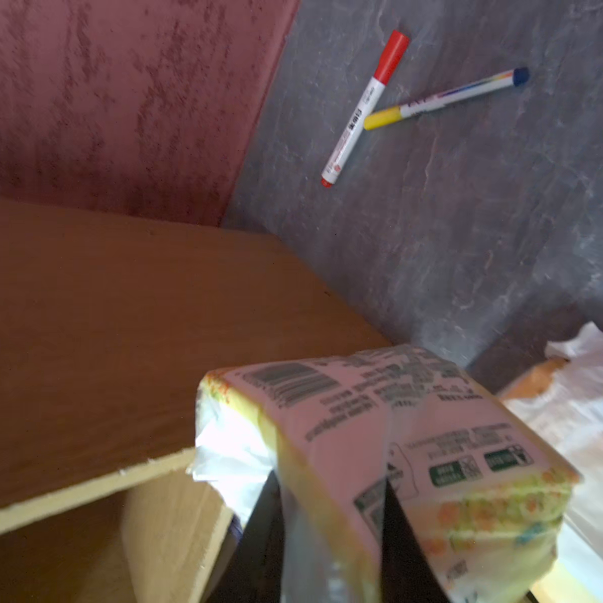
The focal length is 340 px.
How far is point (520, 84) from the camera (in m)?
0.236
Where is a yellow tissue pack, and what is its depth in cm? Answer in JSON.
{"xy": [372, 417], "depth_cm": 9.4}
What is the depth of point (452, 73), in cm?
27.6
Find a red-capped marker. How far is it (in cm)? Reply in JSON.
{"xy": [399, 40], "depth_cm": 29.6}
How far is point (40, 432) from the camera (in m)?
0.140
